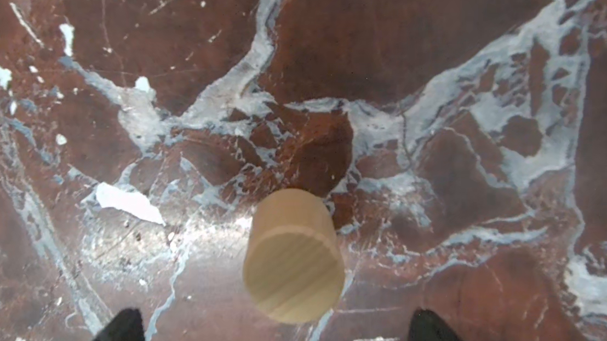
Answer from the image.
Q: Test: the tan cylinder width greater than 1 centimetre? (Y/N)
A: Y.
